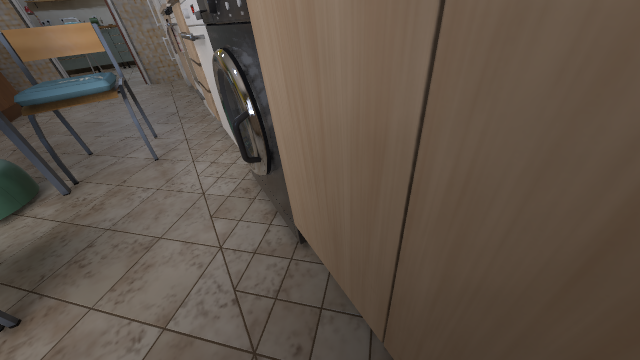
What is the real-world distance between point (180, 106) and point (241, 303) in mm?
2603

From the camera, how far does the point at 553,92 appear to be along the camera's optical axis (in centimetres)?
12.6

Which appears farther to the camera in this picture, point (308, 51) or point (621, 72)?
point (308, 51)

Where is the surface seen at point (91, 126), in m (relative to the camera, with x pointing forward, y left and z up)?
(2.333, 2.277, 0.533)

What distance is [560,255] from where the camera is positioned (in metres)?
0.152

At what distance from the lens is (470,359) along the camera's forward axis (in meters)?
0.267

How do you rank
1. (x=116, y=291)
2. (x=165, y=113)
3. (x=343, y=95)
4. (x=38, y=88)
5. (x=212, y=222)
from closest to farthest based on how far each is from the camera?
(x=343, y=95) < (x=116, y=291) < (x=212, y=222) < (x=38, y=88) < (x=165, y=113)

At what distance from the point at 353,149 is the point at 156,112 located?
115.65 inches

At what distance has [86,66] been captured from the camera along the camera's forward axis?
17.528 ft

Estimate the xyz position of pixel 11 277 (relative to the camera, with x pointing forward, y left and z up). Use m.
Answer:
(0.910, 1.199, -0.379)

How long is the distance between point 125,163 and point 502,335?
2071 mm

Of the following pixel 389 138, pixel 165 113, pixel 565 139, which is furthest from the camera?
pixel 165 113

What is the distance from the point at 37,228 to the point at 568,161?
1.829 m

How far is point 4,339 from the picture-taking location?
0.721 metres

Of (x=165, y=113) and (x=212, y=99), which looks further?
(x=165, y=113)

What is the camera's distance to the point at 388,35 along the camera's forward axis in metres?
0.202

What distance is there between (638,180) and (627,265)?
0.050m

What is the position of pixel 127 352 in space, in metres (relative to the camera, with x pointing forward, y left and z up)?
(0.662, 0.544, -0.488)

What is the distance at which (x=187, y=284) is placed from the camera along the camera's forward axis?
0.819 metres

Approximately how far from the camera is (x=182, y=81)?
3797 mm

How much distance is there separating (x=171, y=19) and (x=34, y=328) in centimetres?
226.8

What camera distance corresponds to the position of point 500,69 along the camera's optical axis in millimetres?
143
